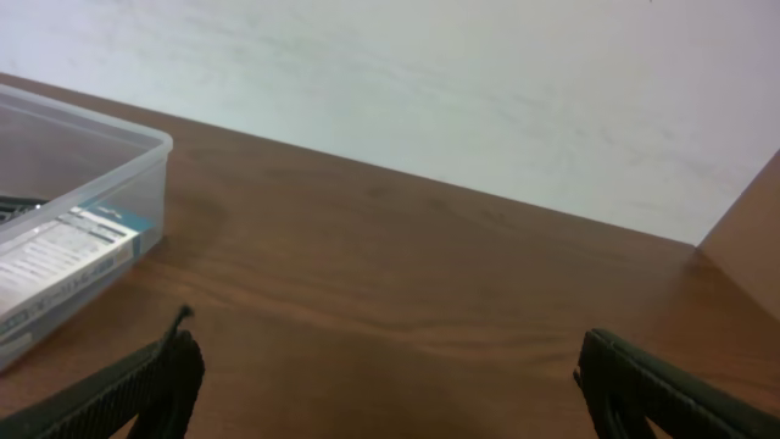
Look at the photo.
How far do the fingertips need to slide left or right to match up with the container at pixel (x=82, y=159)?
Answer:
That's 262 millimetres left.
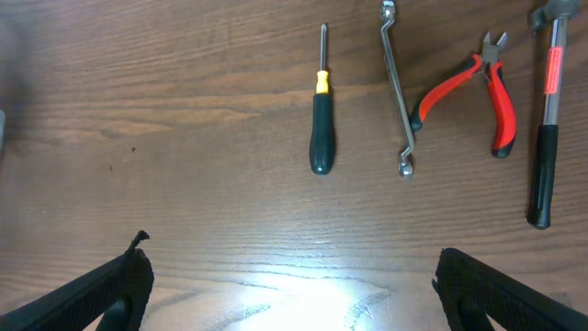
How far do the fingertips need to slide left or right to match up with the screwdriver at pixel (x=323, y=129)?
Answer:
That's 29 millimetres right.
